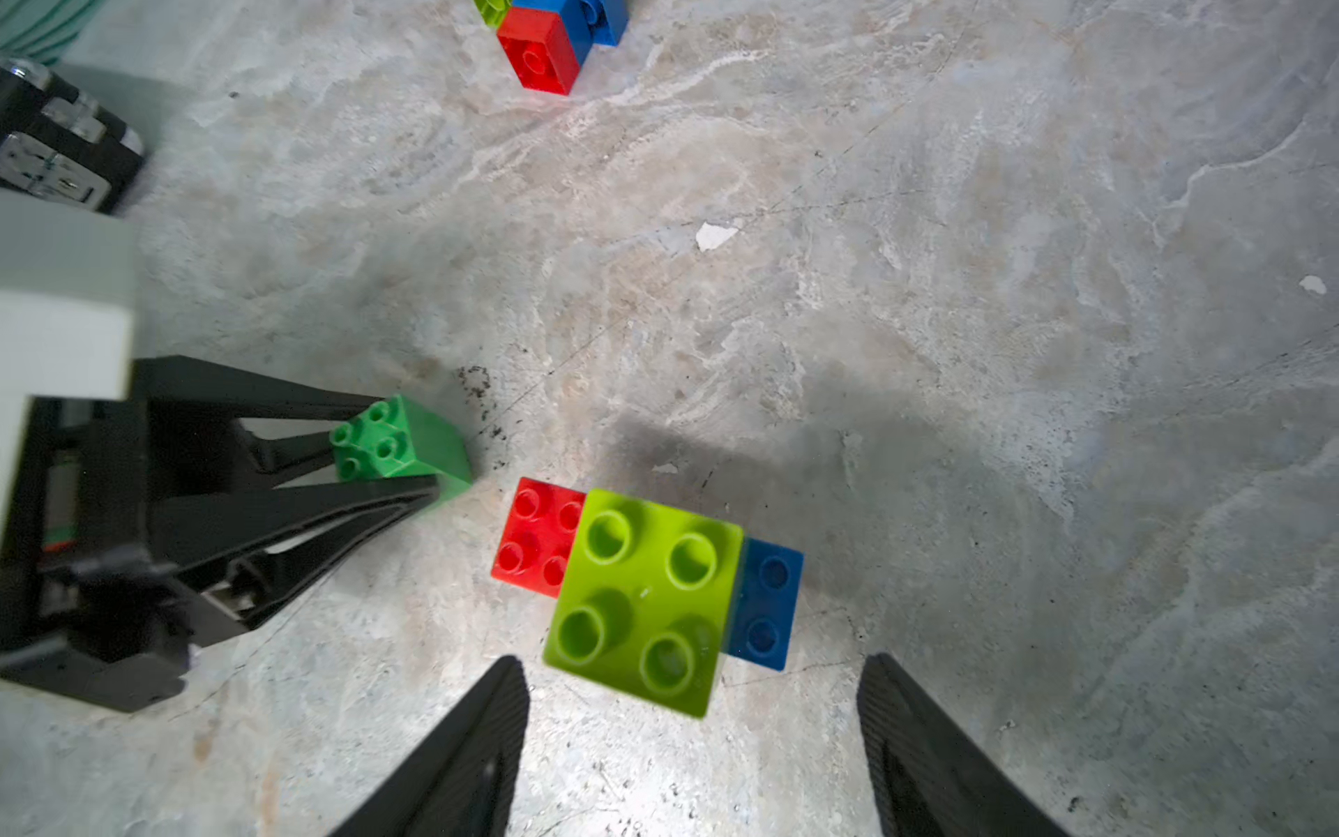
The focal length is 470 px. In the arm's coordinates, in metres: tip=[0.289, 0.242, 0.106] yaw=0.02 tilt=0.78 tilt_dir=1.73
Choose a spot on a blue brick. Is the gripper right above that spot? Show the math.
Blue brick: pixel (767, 602)
Going straight down, the gripper lands at: (685, 682)
Error right in the image ≈ 0.018 m
Error up in the image ≈ 0.013 m
Image right, in the arm's axes = (cos(yaw), sin(yaw)) = (cos(0.02), sin(0.02)) = (1.000, 0.020)
Image up, in the arm's axes = (-sin(yaw), cos(yaw)) = (-0.020, 1.000)
Move = error right × image right + error up × image up = 0.018 × (1.000, 0.020) + 0.013 × (-0.020, 1.000) = (0.018, 0.013) m
New position = tip + move = (0.289, 0.242) + (0.018, 0.013) = (0.307, 0.255) m
Length of the move = √(0.018² + 0.013²) = 0.022 m
Lined up (within 0.02 m)? 0.022 ≥ 0.02, so no
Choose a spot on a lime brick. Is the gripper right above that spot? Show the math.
Lime brick: pixel (644, 602)
Going straight down, the gripper lands at: (685, 682)
Error right in the image ≈ -0.006 m
Error up in the image ≈ 0.015 m
Image right, in the arm's axes = (cos(yaw), sin(yaw)) = (cos(0.02), sin(0.02)) = (1.000, 0.020)
Image up, in the arm's axes = (-sin(yaw), cos(yaw)) = (-0.020, 1.000)
Move = error right × image right + error up × image up = -0.006 × (1.000, 0.020) + 0.015 × (-0.020, 1.000) = (-0.006, 0.015) m
New position = tip + move = (0.289, 0.242) + (-0.006, 0.015) = (0.283, 0.257) m
Length of the move = √((-0.006)² + 0.015²) = 0.016 m
Lined up (within 0.02 m)? 0.016 < 0.02, so yes
